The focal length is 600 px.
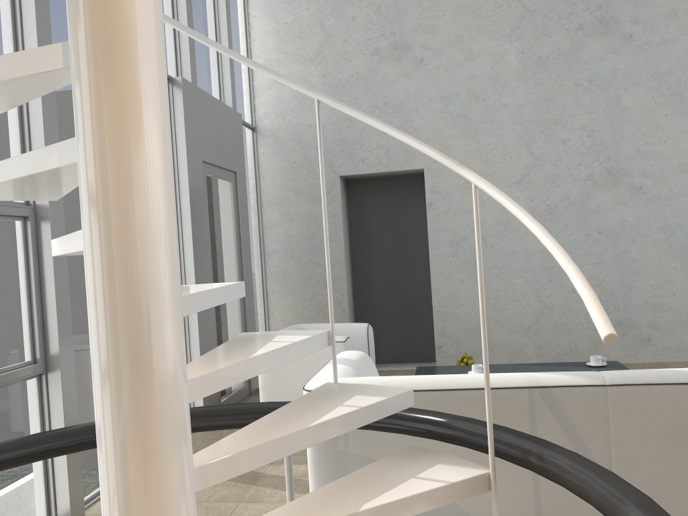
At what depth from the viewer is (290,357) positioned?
1949 millimetres

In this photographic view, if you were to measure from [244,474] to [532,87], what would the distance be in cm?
463

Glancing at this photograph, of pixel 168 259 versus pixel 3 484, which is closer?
pixel 168 259

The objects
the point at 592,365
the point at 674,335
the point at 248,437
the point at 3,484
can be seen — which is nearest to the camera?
the point at 248,437

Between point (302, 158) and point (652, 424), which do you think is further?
point (302, 158)

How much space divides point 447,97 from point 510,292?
2.11 metres

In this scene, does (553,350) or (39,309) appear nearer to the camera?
(39,309)

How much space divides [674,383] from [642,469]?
37 cm

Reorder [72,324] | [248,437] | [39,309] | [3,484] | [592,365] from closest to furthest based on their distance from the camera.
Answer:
[248,437]
[3,484]
[39,309]
[72,324]
[592,365]

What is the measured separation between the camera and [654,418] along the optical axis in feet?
7.87

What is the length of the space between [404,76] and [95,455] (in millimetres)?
4637

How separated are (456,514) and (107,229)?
6.55ft

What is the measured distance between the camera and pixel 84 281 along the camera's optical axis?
11.0 ft

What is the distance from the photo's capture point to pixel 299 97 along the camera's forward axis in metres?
6.44

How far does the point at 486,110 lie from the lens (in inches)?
240

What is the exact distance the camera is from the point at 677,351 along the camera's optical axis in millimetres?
5842

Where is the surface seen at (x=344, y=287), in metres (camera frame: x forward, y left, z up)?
(6.40, 0.00, -0.32)

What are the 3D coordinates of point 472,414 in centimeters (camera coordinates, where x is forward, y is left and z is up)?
(252, -54, -66)

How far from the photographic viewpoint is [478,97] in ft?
20.1

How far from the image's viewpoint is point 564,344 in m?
6.02

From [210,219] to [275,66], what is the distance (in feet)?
7.61

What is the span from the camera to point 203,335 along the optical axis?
4647 millimetres

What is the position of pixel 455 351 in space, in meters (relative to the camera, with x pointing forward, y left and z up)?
(6.21, -1.17, -0.98)
